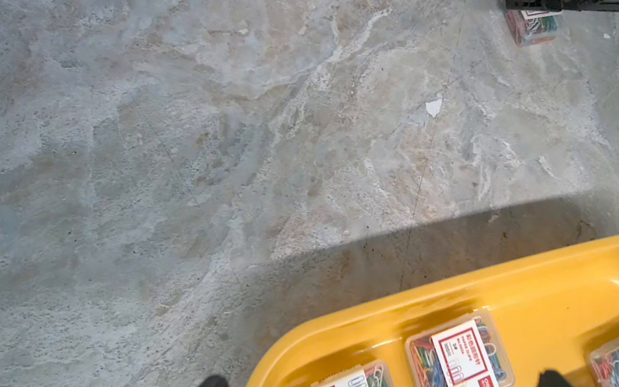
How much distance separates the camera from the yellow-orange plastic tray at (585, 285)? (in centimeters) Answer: ~30.2 cm
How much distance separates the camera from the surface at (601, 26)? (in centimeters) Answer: ~39.3 cm
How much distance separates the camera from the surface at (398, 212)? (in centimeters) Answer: ~32.4 cm
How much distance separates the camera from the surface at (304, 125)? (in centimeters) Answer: ~34.3 cm
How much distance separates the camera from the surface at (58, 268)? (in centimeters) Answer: ~30.5 cm
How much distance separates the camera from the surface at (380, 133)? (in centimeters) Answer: ~34.4 cm
